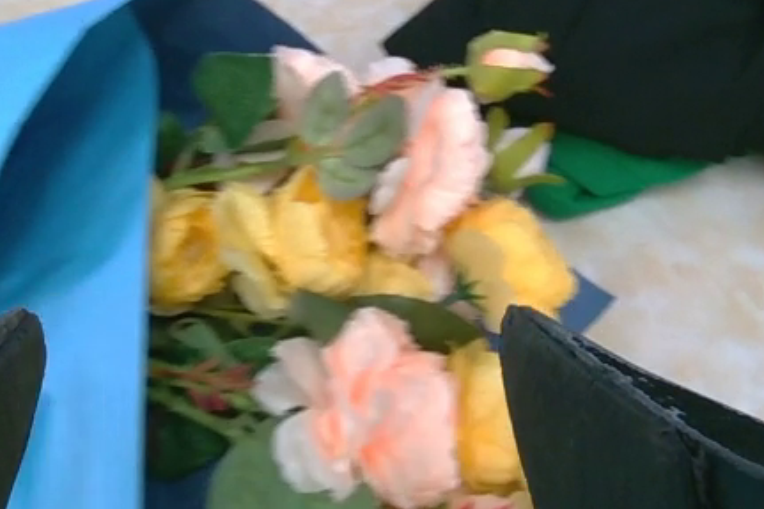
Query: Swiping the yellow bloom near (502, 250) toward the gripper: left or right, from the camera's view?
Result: left
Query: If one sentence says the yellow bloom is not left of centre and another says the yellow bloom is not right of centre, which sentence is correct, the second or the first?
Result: the first
